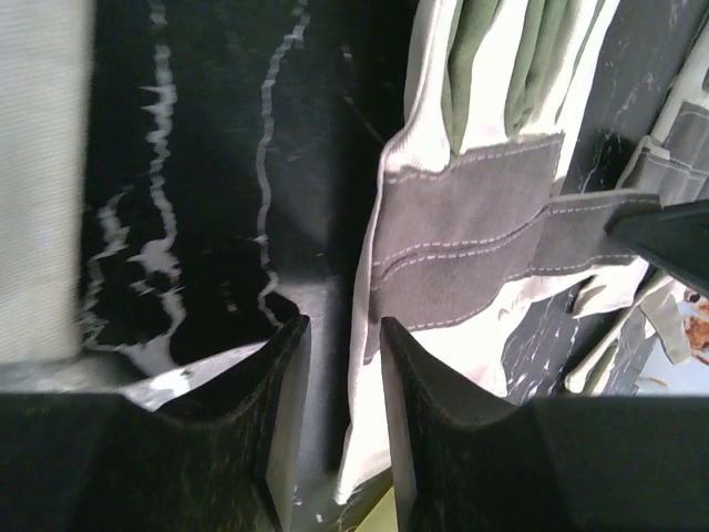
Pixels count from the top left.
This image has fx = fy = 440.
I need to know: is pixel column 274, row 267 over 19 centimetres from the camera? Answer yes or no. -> no
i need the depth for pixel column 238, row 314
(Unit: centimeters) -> 13.2 centimetres
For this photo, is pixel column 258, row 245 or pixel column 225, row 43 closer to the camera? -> pixel column 225, row 43
